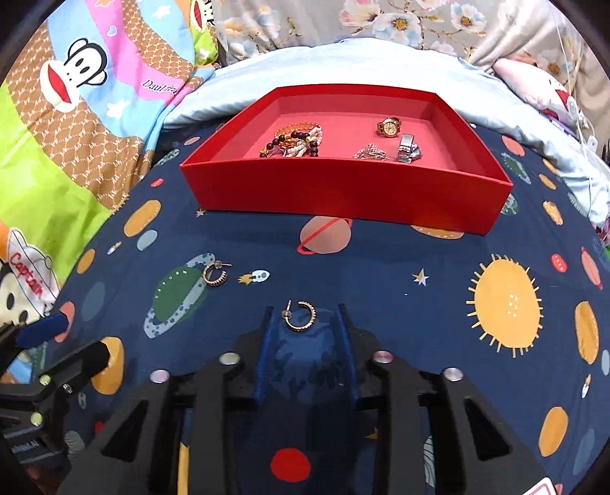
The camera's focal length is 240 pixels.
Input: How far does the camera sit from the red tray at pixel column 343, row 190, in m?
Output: 0.147 meters.
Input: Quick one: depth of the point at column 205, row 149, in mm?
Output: 179 millimeters.
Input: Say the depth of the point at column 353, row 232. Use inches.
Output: 6.3 inches.
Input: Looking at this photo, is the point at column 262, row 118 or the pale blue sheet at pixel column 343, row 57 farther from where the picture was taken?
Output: The pale blue sheet at pixel column 343, row 57.
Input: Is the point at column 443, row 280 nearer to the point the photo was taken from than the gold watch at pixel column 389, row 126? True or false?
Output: True.
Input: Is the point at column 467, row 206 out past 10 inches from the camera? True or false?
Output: False.
